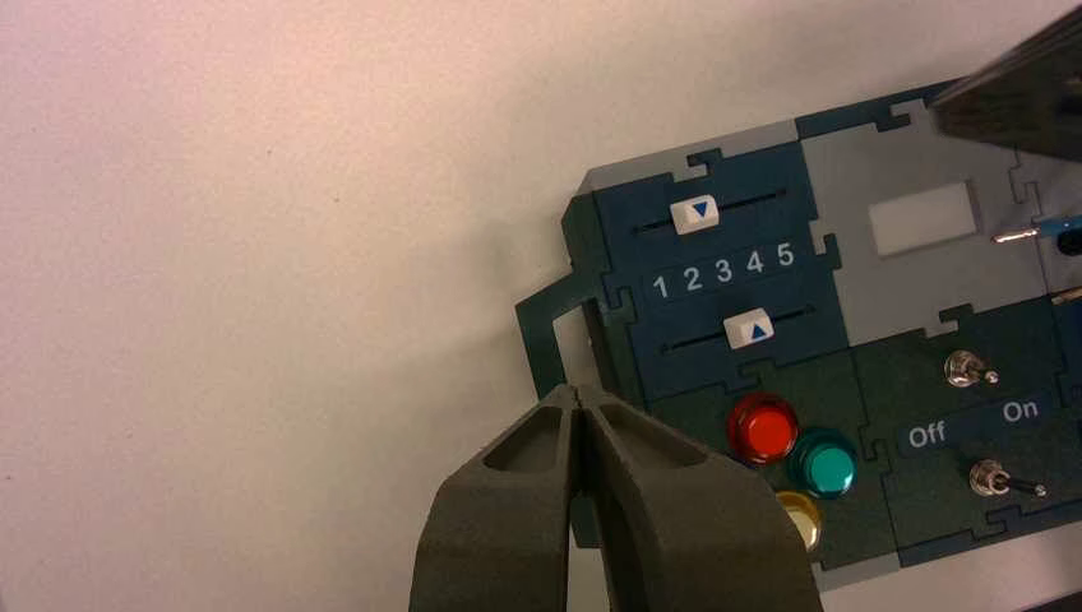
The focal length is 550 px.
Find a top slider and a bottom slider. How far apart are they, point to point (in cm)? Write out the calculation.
Top slider: pixel (696, 212), depth ≈ 24.2 cm
Bottom slider: pixel (749, 329), depth ≈ 23.9 cm
Offset across the image ≈ 5.6 cm
Depth offset = 24.2 − 23.9 = 0.3 cm
Total distance = √(offset across the image² + depth offset²) = √(5.6² + 0.3²) = 5.6 cm
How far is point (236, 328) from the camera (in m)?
0.33
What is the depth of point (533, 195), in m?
0.34
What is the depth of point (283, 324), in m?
0.33
